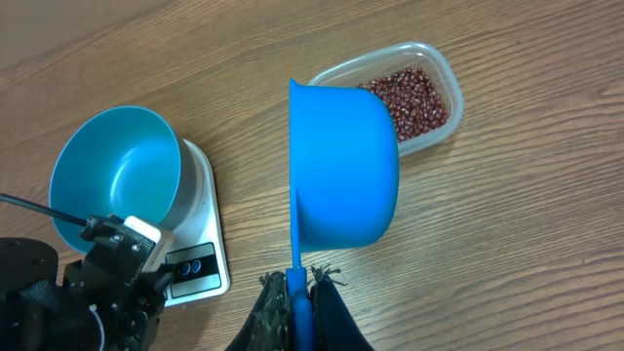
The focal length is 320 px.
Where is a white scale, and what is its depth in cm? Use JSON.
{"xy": [200, 283], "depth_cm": 37.9}
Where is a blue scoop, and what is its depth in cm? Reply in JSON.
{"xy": [343, 136], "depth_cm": 10.6}
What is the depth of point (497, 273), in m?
0.331
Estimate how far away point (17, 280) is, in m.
0.184
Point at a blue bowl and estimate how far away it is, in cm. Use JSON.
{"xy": [122, 175], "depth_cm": 41.4}
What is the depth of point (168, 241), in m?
0.294
